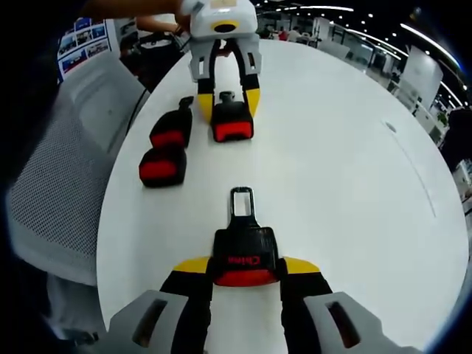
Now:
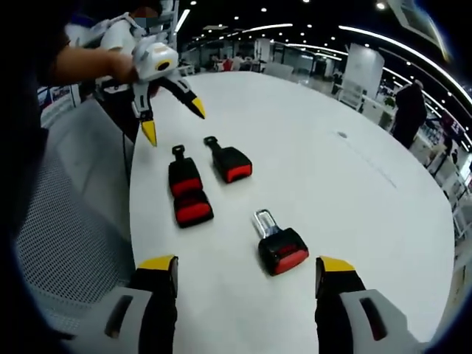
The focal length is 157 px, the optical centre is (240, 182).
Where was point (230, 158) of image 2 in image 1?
[230, 112]
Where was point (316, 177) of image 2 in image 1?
[345, 165]
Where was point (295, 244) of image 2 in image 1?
[259, 257]
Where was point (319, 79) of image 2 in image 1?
[377, 72]
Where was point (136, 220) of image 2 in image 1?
[116, 170]
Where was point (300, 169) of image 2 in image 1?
[325, 149]
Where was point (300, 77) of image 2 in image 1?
[358, 64]
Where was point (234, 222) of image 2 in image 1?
[205, 194]
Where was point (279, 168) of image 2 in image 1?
[297, 140]
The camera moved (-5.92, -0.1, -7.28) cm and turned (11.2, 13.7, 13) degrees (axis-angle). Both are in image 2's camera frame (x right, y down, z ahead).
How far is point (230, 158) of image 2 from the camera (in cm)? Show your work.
Same point in image 1: (230, 112)
Lens distortion: too large to triangulate
Estimated depth ~ 26.7 cm
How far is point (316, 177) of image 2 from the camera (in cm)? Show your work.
Same point in image 1: (345, 165)
Lens distortion: too large to triangulate
Estimated depth ~ 28.9 cm
